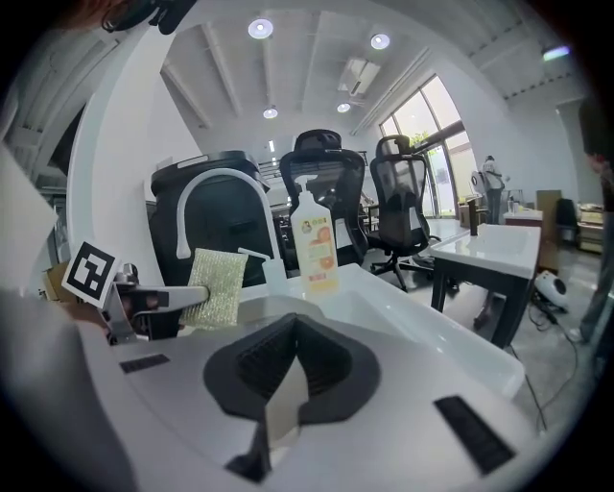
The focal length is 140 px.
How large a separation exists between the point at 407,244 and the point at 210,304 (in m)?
1.142

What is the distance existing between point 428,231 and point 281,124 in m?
5.844

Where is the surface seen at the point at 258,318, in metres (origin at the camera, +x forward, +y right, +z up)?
(0.323, -0.104, -0.179)

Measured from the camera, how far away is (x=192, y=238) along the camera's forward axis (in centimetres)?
50.7

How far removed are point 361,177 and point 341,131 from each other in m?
6.079

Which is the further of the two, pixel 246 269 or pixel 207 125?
pixel 207 125

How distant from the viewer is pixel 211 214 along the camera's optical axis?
1.716 ft

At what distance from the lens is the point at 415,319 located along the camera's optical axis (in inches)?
7.22

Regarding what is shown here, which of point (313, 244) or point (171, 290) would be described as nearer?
point (171, 290)

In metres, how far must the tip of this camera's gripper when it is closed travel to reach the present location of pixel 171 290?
0.162

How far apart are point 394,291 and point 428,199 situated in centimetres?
537.1

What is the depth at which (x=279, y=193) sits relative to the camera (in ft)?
16.258

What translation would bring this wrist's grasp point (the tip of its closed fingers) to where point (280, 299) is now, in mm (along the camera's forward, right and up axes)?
(225, -43, -77)

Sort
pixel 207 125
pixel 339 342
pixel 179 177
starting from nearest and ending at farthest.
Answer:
1. pixel 339 342
2. pixel 179 177
3. pixel 207 125

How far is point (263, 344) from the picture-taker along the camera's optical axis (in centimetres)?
6.7

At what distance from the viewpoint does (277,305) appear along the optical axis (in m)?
0.329

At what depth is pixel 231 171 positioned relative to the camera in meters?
0.287

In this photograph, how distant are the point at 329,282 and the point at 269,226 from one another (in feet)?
0.679

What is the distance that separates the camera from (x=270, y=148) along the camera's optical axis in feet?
15.341

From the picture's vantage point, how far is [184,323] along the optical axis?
6.49 inches

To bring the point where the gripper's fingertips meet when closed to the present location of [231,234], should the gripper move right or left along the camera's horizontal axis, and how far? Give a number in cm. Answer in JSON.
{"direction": "left", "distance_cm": 27.6}

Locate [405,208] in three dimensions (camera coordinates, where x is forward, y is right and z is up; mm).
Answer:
(886, 738, 261)

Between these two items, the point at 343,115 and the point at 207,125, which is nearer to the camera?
the point at 207,125

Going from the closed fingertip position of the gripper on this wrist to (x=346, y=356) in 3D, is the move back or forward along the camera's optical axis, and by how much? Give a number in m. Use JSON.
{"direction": "back", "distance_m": 0.050}

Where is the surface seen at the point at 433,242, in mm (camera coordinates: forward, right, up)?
(1098, 1249, 21)

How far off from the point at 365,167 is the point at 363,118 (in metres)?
6.649

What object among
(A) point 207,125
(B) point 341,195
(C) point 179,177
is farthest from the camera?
(A) point 207,125
